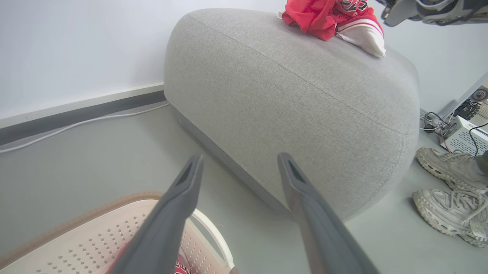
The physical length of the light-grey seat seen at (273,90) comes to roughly 52.6 centimeters.
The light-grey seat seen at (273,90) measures 34.6 centimeters across.
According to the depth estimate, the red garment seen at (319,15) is 33.1 centimeters from the camera.
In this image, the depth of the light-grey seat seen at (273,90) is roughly 30.1 centimeters.
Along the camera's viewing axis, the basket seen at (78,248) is 24.3 centimeters out.
